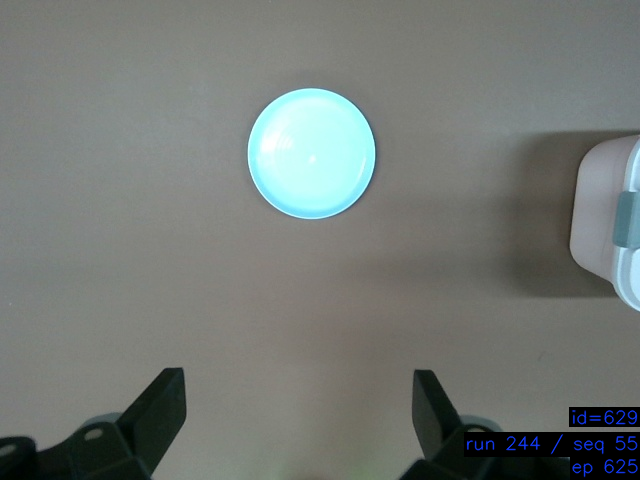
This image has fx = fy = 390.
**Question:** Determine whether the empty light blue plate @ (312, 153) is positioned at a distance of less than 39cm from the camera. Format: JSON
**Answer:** {"estimate": false}

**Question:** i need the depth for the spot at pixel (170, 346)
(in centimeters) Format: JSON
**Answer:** {"estimate_cm": 64.8}

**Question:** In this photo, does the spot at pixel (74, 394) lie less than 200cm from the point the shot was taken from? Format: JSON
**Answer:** {"estimate": true}

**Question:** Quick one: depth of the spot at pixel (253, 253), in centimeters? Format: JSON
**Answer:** {"estimate_cm": 61.4}

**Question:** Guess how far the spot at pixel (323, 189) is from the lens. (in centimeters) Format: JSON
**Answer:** {"estimate_cm": 58.6}

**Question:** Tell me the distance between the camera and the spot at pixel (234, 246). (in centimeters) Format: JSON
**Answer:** {"estimate_cm": 61.2}

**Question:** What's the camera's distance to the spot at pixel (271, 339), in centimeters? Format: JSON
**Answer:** {"estimate_cm": 64.3}

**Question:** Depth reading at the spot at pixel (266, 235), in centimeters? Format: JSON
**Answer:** {"estimate_cm": 60.8}

